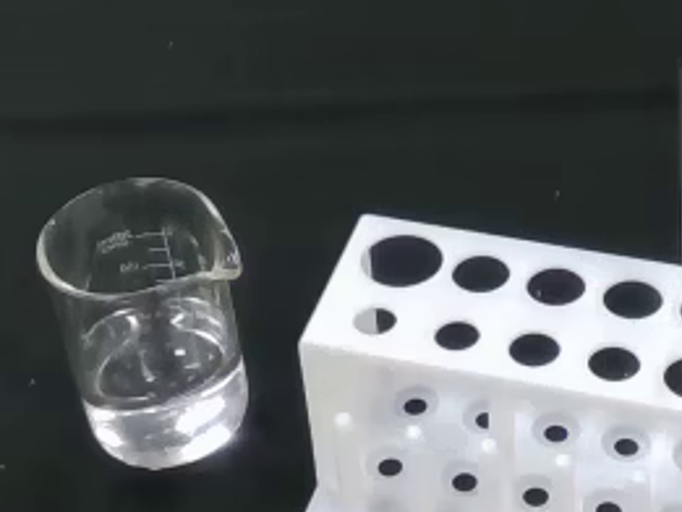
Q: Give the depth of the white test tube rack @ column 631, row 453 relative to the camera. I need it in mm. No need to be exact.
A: 551 mm
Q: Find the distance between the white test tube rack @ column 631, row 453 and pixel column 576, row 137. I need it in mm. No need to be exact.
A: 260 mm
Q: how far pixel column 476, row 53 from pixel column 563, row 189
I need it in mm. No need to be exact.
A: 118 mm
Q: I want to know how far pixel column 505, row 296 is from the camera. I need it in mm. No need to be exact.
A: 576 mm
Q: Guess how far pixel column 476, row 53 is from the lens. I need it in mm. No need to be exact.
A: 833 mm
